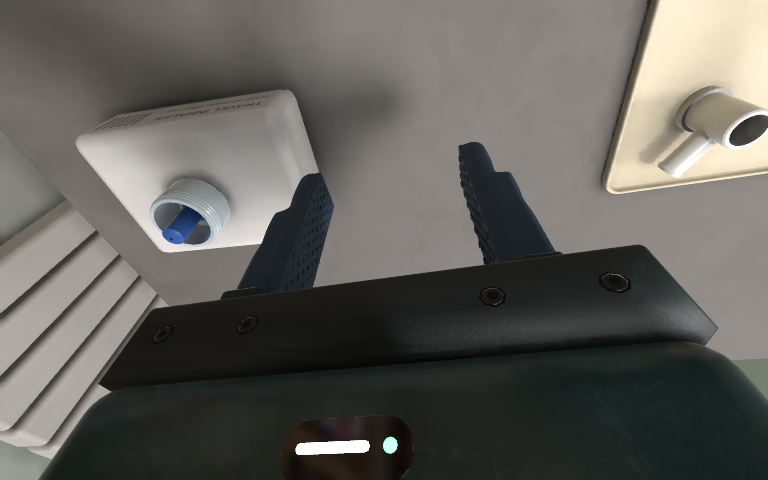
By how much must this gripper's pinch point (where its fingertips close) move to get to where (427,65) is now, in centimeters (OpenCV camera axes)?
(2.8, -9.8, 8.1)

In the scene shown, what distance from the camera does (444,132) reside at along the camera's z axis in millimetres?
263

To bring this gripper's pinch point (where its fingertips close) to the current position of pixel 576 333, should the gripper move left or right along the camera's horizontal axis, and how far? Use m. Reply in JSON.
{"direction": "right", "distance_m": 0.027}

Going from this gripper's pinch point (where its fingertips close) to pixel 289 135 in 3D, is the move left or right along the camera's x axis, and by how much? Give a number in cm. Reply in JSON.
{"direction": "left", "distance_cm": 6.9}

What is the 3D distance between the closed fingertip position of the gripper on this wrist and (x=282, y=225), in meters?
0.057

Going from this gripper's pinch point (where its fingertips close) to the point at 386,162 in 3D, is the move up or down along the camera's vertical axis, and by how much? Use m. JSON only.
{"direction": "up", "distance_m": 0.039}

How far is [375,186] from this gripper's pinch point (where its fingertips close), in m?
0.151

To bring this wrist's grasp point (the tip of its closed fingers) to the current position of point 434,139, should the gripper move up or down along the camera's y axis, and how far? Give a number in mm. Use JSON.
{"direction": "up", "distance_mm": 55}

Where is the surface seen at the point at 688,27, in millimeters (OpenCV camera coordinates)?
(200, -139, 209)

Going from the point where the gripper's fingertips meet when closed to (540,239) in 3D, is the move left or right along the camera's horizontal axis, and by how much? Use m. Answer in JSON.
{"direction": "right", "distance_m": 0.038}

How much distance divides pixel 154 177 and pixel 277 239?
7.10 inches

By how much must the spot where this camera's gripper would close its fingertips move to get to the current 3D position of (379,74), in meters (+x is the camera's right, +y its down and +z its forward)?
(-0.007, -0.094, 0.086)

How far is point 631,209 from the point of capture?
0.307 m

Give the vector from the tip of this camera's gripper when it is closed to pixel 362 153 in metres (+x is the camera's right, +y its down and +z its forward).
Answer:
(-0.022, -0.046, 0.128)

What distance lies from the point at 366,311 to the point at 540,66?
24.6 cm

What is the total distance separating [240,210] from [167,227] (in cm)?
5.5

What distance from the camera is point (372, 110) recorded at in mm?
253

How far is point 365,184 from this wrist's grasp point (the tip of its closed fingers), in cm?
15.1

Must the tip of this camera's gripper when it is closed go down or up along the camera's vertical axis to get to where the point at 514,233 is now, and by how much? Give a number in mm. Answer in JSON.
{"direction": "down", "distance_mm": 28}

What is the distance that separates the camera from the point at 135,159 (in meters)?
0.221
